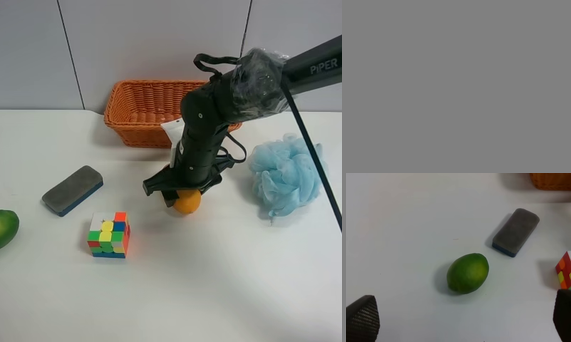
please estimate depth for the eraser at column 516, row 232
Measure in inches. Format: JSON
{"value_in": 10.4}

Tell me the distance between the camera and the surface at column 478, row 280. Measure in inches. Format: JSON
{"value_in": 8.3}

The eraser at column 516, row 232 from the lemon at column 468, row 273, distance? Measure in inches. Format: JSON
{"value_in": 4.2}

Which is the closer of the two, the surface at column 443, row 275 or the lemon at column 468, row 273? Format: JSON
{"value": "lemon at column 468, row 273"}

